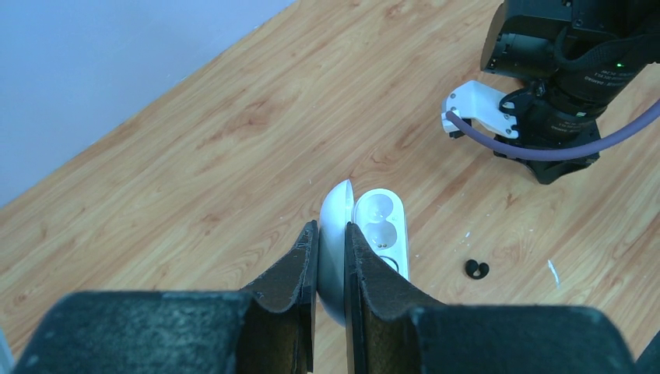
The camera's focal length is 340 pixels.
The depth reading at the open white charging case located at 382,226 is 15.8 cm.
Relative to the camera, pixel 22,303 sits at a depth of 44.3 cm.
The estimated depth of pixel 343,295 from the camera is 12.5 cm.
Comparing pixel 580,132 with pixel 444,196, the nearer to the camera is pixel 580,132.
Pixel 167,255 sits 45.1 cm from the camera.
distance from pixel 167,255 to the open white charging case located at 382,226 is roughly 39.0 cm
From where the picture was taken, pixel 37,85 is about 42.8 cm away.
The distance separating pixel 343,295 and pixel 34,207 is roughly 58.6 cm.
